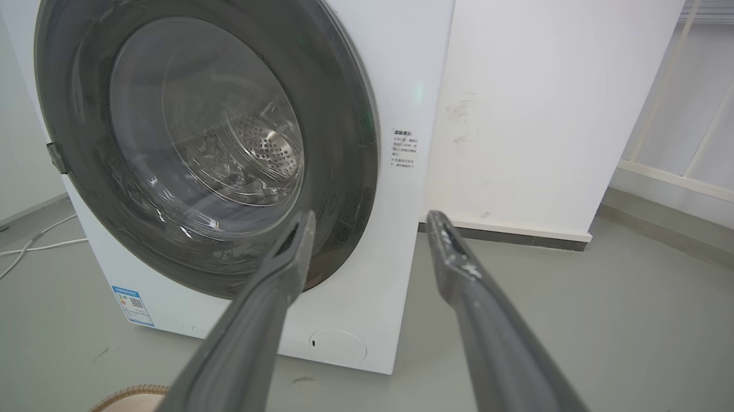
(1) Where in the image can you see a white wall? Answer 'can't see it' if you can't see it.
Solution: column 535, row 113
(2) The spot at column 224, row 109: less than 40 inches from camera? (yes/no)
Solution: yes
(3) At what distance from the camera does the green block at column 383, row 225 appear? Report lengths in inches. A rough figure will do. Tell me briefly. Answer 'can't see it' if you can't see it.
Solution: can't see it
